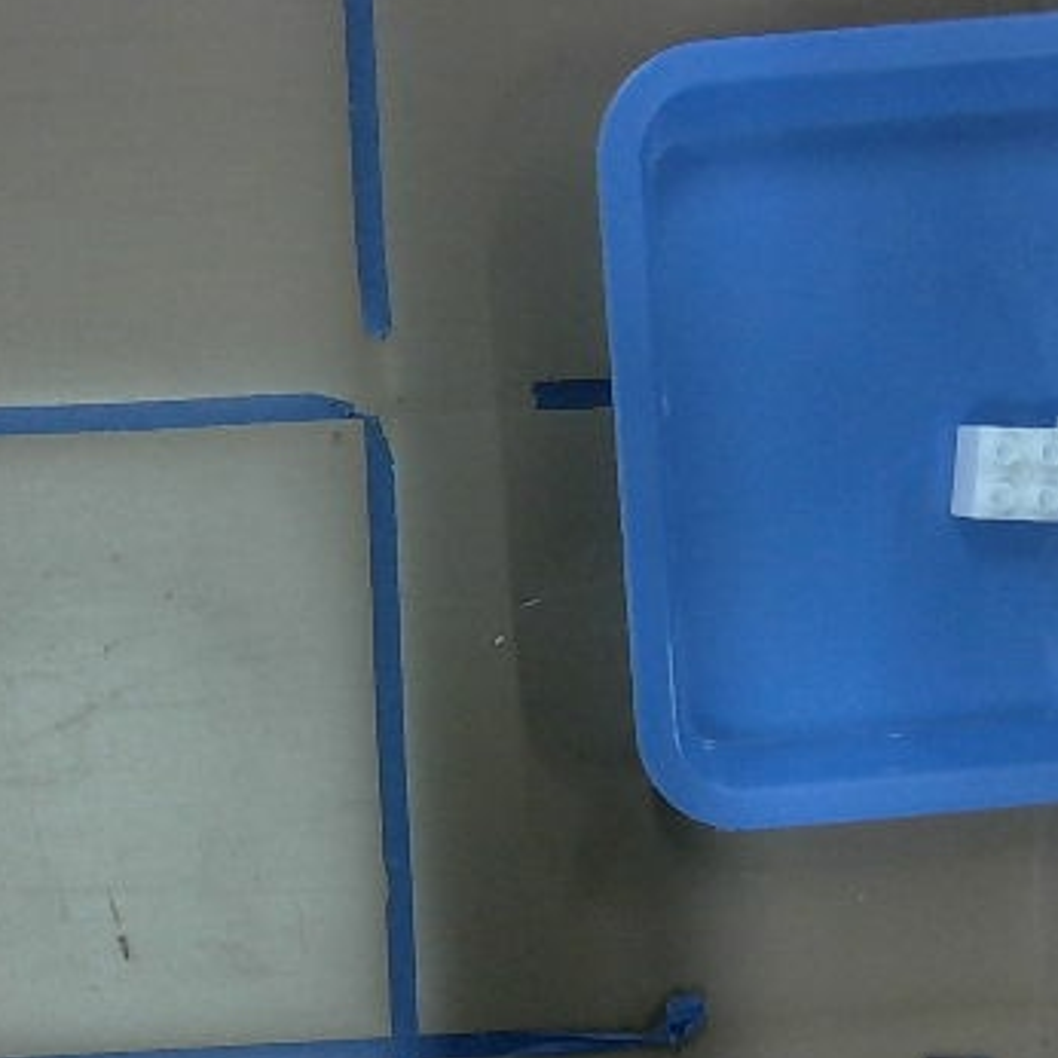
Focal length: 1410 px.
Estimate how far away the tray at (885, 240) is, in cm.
48.1
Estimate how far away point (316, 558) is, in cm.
51.0
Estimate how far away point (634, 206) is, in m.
0.47
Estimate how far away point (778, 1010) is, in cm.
53.0
